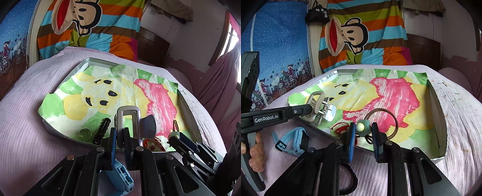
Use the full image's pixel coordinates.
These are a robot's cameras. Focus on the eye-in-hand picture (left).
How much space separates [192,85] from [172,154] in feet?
3.75

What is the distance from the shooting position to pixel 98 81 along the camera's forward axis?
0.25 m

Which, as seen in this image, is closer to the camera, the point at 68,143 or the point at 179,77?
the point at 68,143

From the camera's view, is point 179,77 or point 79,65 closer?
point 79,65

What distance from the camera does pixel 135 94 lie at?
0.867ft

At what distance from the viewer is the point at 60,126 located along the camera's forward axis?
12.5 cm

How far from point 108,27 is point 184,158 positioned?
52.95 inches

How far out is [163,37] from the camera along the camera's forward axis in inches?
51.29

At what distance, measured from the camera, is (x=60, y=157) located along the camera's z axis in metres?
0.09

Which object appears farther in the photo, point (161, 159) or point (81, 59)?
point (81, 59)

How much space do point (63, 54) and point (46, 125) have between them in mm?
779

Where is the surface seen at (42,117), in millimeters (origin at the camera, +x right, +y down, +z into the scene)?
(-104, 23, 96)

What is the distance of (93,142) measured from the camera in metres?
0.13

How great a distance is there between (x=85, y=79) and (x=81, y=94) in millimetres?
59

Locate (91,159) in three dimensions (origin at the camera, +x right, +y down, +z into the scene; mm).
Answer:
(-22, 46, 60)

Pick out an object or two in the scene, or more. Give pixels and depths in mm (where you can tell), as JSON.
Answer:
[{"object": "striped monkey-print quilt", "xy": [89, 23]}, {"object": "black hair clip", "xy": [102, 130], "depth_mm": 150}, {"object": "bed", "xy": [18, 106]}, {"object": "silver ring", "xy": [85, 134]}]

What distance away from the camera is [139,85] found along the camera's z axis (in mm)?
295

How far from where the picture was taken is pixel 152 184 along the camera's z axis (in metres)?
0.04
